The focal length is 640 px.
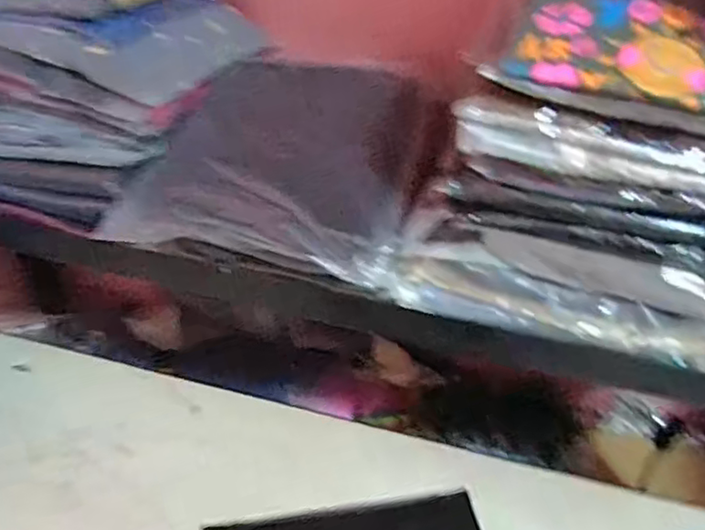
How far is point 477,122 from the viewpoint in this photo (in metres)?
0.547

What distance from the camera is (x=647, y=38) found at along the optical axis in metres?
0.515

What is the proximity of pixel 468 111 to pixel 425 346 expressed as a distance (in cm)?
79.6

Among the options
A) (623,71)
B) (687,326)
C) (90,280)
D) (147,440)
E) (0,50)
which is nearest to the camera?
(623,71)

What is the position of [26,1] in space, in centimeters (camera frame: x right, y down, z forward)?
(-33.6, -27.2, 66.3)

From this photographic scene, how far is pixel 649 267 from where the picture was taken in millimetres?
598

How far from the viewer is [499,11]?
0.601m

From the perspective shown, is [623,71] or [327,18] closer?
[623,71]

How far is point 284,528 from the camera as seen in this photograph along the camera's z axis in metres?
0.639

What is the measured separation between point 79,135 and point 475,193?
42.7 cm

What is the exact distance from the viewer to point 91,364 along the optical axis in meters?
0.852

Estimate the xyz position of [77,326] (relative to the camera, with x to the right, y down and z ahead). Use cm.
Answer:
(-60.6, 13.6, 141.2)

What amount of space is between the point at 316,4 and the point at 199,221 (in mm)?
350

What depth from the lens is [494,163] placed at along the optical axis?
0.581m

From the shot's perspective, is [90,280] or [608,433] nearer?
[608,433]

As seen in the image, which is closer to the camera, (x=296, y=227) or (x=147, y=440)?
(x=296, y=227)

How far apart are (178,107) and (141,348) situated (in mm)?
830

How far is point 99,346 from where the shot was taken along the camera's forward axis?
142.2 cm

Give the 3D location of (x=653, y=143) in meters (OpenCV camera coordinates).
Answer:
(0.250, -0.101, 0.534)

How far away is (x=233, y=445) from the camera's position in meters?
0.808

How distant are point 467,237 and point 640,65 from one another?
21.4cm

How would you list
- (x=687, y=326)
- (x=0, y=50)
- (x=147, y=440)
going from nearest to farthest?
(x=687, y=326) → (x=0, y=50) → (x=147, y=440)

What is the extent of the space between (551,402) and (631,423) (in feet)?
0.542
